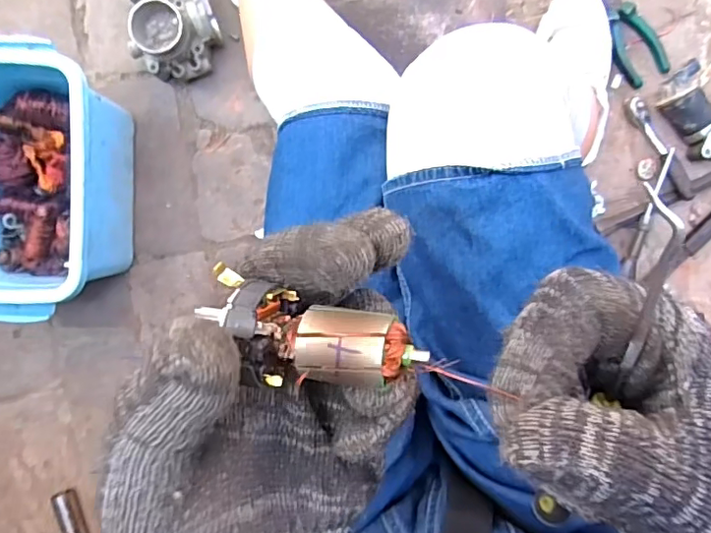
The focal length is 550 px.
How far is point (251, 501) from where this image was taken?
17.7 cm

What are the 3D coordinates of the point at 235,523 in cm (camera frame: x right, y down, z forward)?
(-3.7, 8.0, 17.1)

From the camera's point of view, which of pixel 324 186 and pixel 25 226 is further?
pixel 25 226

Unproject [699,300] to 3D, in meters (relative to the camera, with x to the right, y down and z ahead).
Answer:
(0.459, 0.045, 0.716)

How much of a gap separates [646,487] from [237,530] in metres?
0.119

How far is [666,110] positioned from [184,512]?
733 mm

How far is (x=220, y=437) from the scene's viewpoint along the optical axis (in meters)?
0.176

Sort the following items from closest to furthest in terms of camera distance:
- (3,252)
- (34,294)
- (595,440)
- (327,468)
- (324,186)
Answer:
(595,440)
(327,468)
(324,186)
(34,294)
(3,252)

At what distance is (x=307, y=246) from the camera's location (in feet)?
0.558

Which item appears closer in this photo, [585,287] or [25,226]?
[585,287]

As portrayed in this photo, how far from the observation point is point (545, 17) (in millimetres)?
691

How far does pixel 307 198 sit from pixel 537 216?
16.3cm

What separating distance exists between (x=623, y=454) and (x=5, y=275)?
0.756 metres

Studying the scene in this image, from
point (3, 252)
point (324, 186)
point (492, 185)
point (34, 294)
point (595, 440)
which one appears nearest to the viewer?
point (595, 440)

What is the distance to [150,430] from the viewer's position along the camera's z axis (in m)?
0.145

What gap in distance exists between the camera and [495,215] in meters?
0.294

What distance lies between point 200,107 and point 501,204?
1.808ft

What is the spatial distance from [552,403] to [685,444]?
0.119 feet

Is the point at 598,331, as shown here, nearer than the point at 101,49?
Yes

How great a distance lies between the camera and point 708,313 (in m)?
0.714

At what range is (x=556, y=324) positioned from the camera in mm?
161

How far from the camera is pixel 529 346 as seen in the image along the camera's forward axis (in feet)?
0.530

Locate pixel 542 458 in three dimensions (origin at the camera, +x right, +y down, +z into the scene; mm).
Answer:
(51, 52, 147)
